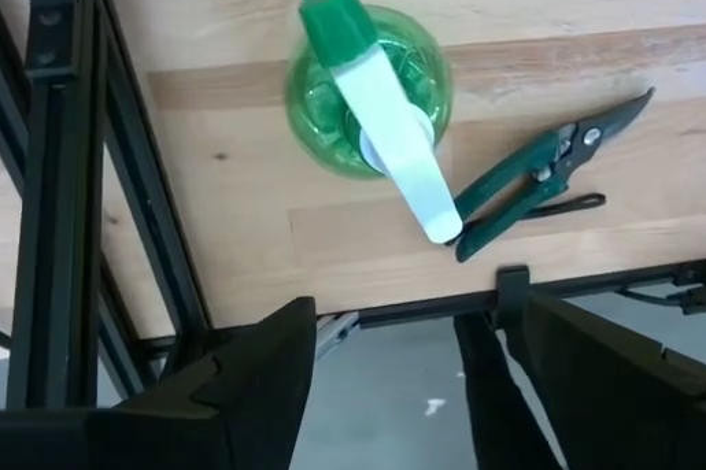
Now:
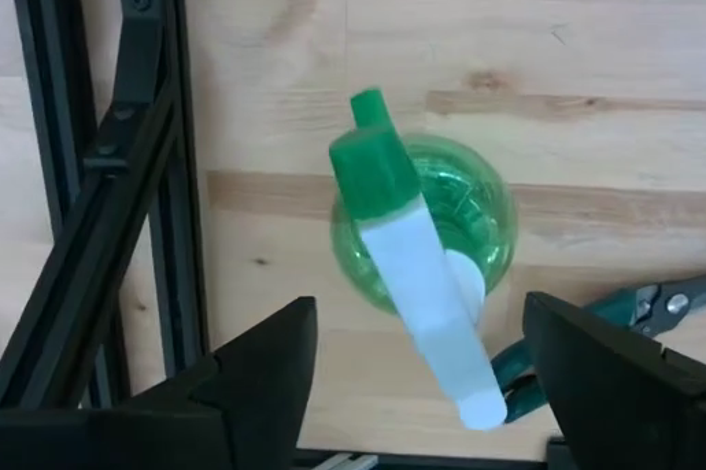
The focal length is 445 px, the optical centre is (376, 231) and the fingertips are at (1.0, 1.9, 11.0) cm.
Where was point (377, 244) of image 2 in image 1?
[350, 87]
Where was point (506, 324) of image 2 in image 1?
[451, 177]
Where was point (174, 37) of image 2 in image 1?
out of view
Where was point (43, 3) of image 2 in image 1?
out of view
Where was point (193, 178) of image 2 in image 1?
[135, 82]
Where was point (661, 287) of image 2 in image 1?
[578, 124]
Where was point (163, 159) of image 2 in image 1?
[104, 63]
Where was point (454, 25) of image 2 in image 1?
out of view
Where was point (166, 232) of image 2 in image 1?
[121, 138]
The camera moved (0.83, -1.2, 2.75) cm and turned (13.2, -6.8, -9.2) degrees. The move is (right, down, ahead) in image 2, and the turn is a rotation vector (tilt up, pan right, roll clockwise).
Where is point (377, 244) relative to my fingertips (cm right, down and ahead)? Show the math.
In image 1: (350, 87)
Lens distortion: small
With the camera's turn undone = (350, 87) rotated by (-13.2, 6.8, 9.2) degrees = (417, 196)
Parallax in y = 196 - 244 = -48 px
Pixels from centre = 196 - 231 = -35 px
Depth = (focal length * move down - pixels from centre * move ahead) / parallax = (445 * (-1.2) - (-35) * 2.75) / (-48) = (-534 - (-96.25)) / (-48) = -437.75 / (-48) = 9.1 cm
Right of the camera = (x - centre x) * depth / focal length = (377 - 376) * 9.1 / 445 = 0.0 cm
Down from the camera = (y - centre y) * depth / focal length = (244 - 231) * 9.1 / 445 = 0.3 cm
Offset = (right, down, depth) - fingertips = (0.0, 0.3, 9.1) - (1.0, 1.9, 11.0) = (-1.0, -1.6, -1.9) cm
If I closed now, would that point be between the fingertips? no
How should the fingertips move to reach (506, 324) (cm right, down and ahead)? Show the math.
In image 1: (451, 177)
Lens distortion: small
With the camera's turn undone = (451, 177) rotated by (-13.2, 6.8, 9.2) degrees = (506, 297)
Parallax in y = 297 - 324 = -27 px
Pixels from centre = 297 - 231 = 66 px
Depth = (focal length * move down - pixels from centre * move ahead) / parallax = (445 * (-1.2) - 66 * 2.75) / (-27) = (-534 - 181.5) / (-27) = -715.5 / (-27) = 26.5 cm
Right of the camera = (x - centre x) * depth / focal length = (506 - 376) * 26.5 / 445 = 7.7 cm
Down from the camera = (y - centre y) * depth / focal length = (324 - 231) * 26.5 / 445 = 5.5 cm
Offset = (right, down, depth) - fingertips = (7.7, 5.5, 26.5) - (1.0, 1.9, 11.0) = (6.7, 3.6, 15.5) cm
If I closed now, would that point be between the fingertips? no
